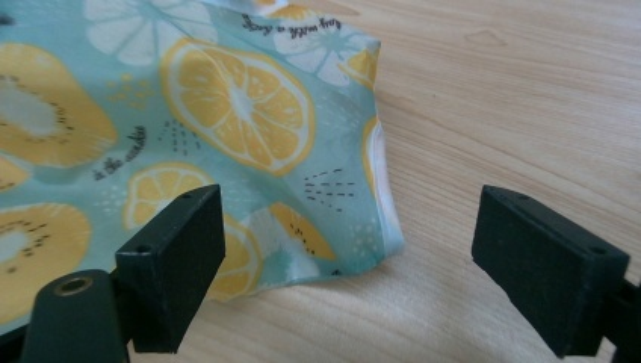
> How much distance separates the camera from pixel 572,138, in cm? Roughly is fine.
14
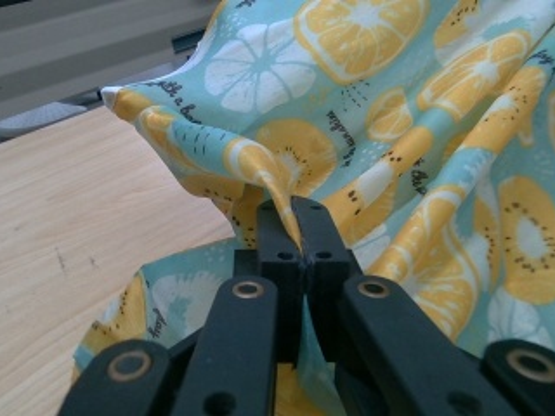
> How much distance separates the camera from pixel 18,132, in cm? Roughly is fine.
167
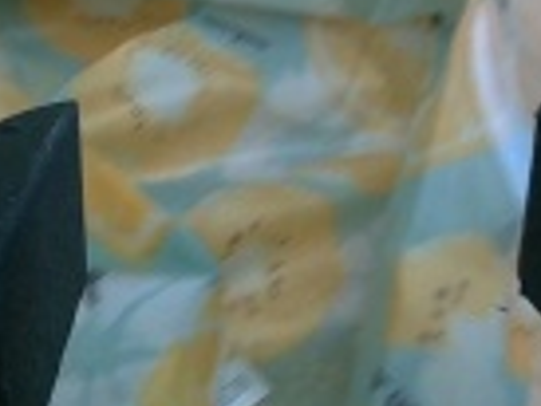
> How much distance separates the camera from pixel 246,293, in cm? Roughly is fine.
21
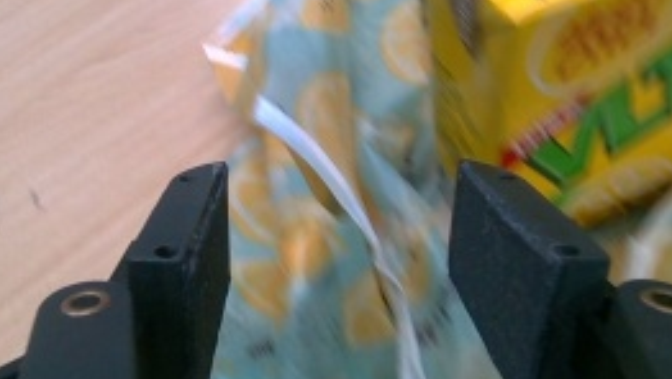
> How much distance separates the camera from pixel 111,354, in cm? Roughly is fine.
6
